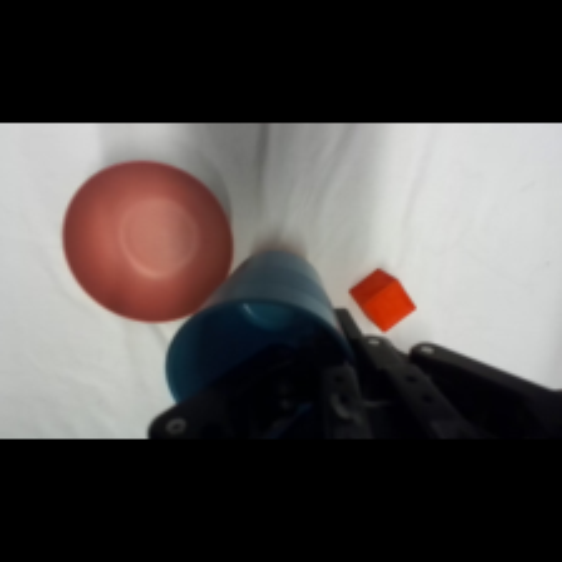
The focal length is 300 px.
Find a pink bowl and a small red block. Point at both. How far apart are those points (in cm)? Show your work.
Pink bowl: pixel (144, 242), depth: about 37.5 cm
Small red block: pixel (382, 294), depth: about 39.7 cm
Difference in the image plane: about 30.9 cm
Depth difference = 39.7 - 37.5 = 2.2 cm
Total distance = sqrt(difference in the image plane^2 + depth difference^2) = sqrt(30.9^2 + 2.2^2) = 31.0 cm
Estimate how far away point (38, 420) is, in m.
0.426
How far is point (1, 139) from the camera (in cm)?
32.3
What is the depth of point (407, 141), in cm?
39.4
